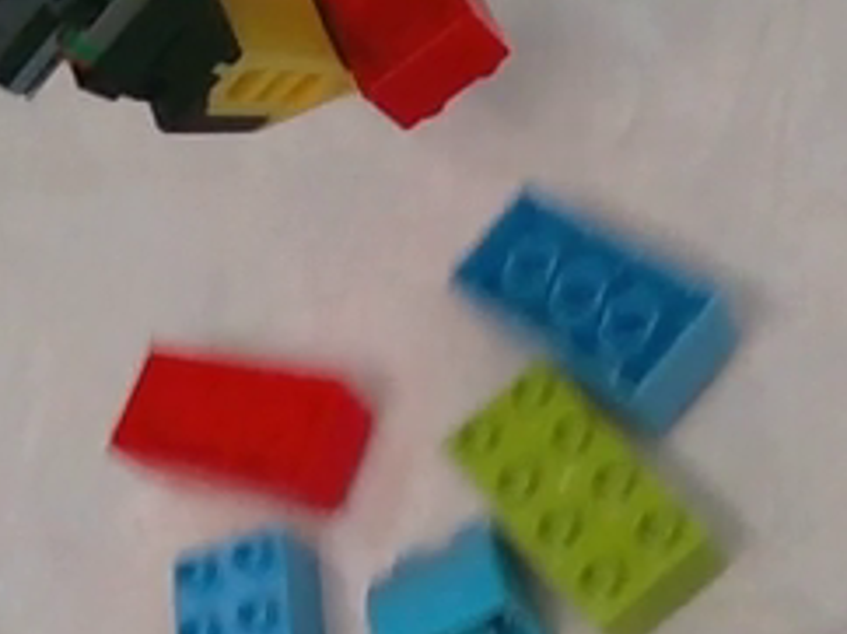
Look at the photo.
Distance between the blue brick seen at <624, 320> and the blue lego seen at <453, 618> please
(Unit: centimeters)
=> I'd say 8.2 cm.
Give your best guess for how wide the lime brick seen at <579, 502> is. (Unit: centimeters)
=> About 3.3 cm, judging by the image.
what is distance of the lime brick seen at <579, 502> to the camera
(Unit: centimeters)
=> Its depth is about 30.3 cm.
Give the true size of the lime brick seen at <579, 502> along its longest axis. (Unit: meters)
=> 0.064 m or so.
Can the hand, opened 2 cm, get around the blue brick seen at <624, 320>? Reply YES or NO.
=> NO
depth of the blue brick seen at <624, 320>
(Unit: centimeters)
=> Roughly 31.7 cm.
